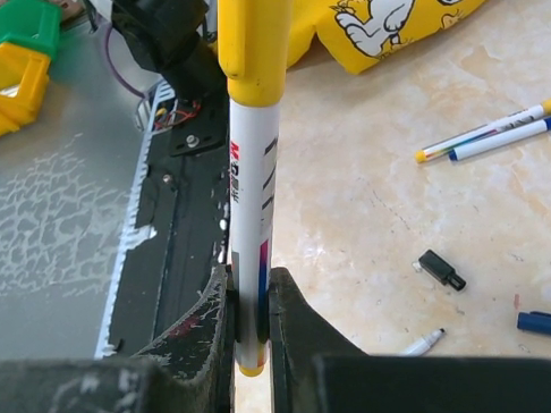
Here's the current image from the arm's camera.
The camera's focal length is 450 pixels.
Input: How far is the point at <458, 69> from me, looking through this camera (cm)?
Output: Approximately 40.3 centimetres
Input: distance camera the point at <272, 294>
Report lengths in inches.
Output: Approximately 4.5 inches
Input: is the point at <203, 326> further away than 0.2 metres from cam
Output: No
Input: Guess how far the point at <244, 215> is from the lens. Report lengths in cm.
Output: Approximately 10.4 centimetres
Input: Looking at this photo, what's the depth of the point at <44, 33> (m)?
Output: Approximately 0.750 metres
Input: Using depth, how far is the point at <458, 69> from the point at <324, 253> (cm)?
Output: Approximately 20.8 centimetres
